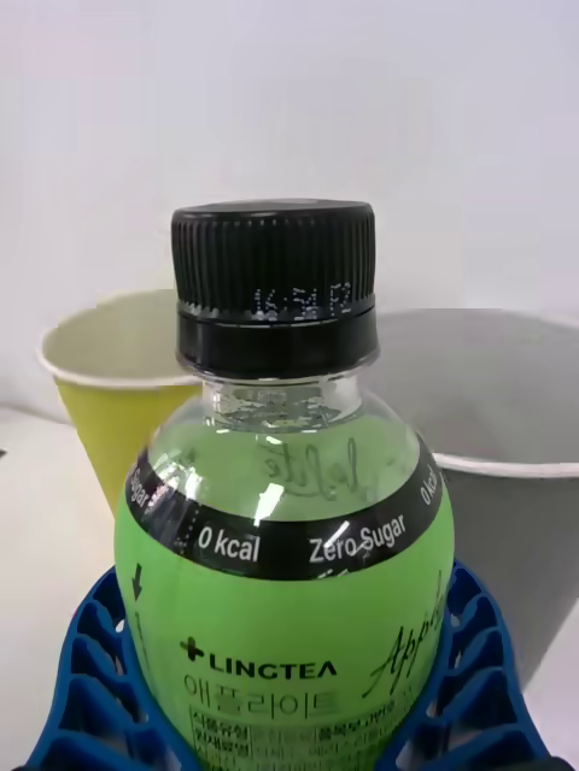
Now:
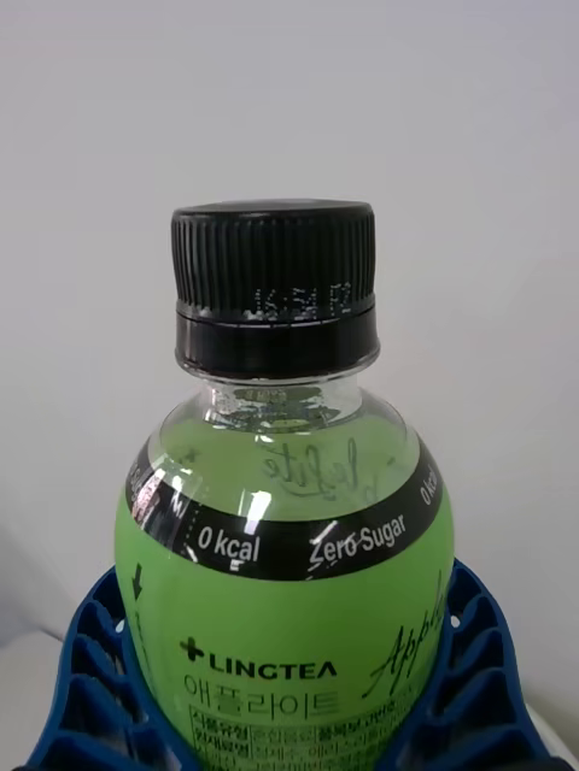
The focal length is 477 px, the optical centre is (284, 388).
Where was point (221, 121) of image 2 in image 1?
out of view
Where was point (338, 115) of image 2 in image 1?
out of view
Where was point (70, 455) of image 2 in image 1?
out of view
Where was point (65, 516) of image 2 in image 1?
out of view
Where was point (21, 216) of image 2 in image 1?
out of view
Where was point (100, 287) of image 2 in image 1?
out of view
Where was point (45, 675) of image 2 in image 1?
out of view
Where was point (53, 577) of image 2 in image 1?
out of view
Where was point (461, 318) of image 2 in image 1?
out of view
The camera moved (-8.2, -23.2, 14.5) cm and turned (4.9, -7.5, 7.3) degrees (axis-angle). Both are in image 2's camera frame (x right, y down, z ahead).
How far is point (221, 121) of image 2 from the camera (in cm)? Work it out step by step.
Same point in image 1: out of view, so can't triangulate
Estimated depth: about 24.4 cm
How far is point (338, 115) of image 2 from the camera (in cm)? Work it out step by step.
Same point in image 1: out of view, so can't triangulate
Estimated depth: about 21.8 cm
